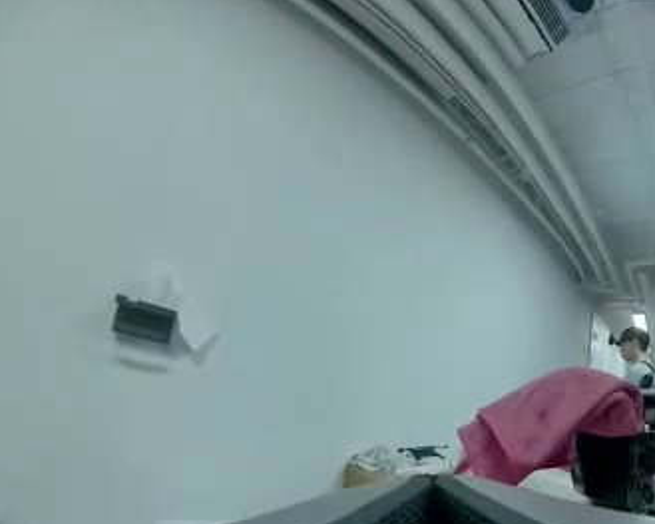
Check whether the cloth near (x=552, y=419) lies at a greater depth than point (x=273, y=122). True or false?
False
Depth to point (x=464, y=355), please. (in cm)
About 149.6 cm
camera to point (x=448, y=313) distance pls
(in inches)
About 58.0 in
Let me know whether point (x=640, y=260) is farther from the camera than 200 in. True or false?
False
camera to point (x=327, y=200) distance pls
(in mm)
About 1236 mm
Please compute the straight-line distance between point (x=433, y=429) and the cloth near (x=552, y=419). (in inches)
About 56.3 in
